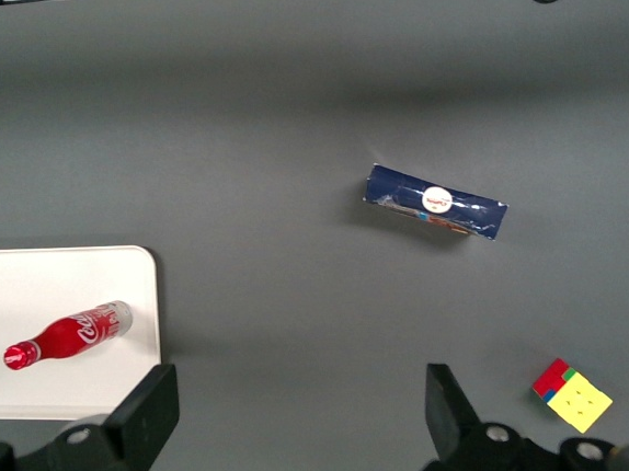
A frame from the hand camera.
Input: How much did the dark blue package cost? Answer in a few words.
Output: Can't tell from the photo.
Input: Estimate, in the real 3D scene, the distance from point (x=302, y=322) to the tray @ (x=78, y=280). I need it in centimetres. A rough figure will do. Reply in plain English.
Output: That's roughly 36 cm.
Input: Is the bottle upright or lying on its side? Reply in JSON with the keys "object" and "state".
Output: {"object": "bottle", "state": "lying on its side"}
Input: Would the tray @ (x=78, y=280) be more than 110 cm from the camera in this shot?
Output: no
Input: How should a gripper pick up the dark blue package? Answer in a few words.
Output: Gently, across its narrow sides.
Input: What is the distance between the camera and point (x=166, y=260) in centimetres? A rough figure will do. Reply in plain English.
Output: Close to 64 cm.
